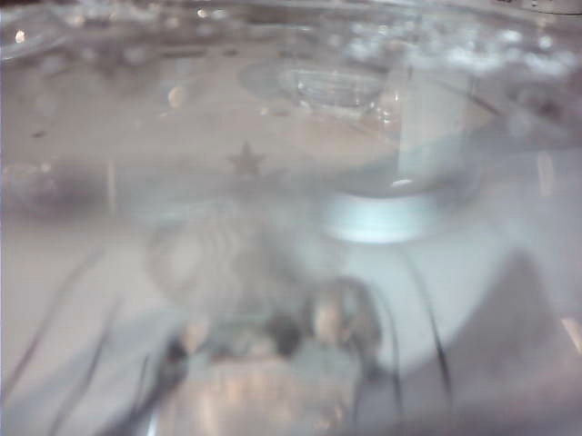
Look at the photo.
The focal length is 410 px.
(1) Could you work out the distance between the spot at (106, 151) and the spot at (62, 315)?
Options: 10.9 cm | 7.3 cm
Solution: 10.9 cm
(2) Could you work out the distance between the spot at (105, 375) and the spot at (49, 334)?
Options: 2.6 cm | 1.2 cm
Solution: 2.6 cm
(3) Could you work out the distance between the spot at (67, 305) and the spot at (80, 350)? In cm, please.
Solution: 2.0 cm
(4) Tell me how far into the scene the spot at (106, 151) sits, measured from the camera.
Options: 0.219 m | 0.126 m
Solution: 0.219 m
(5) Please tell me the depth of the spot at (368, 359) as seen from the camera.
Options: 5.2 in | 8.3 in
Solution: 5.2 in
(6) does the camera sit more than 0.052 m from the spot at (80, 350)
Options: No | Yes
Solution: Yes
